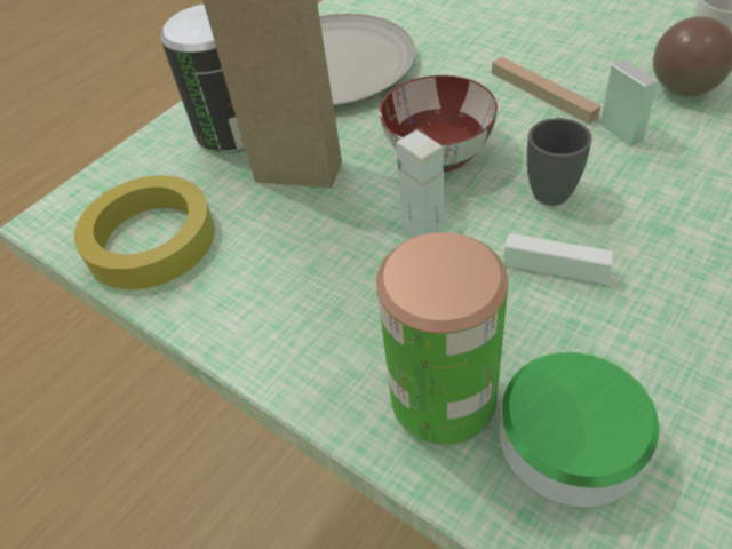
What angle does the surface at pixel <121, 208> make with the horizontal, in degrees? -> 90 deg
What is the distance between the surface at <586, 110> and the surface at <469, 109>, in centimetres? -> 10.2 cm
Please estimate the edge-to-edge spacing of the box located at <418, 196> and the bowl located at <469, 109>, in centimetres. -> 3.6 cm
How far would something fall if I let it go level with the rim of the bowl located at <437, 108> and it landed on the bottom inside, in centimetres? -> 3.9 cm
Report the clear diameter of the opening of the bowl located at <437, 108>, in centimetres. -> 9.4 cm
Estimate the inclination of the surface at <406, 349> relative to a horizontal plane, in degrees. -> 90 deg
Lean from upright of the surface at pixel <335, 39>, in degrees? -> 90 deg
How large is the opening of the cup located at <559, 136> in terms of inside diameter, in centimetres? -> 4.1 cm
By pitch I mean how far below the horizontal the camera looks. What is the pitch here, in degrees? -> 48 deg
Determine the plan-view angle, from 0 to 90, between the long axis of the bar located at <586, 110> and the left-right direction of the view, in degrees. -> 51 deg
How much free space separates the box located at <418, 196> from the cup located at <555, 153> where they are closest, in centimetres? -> 7.5 cm
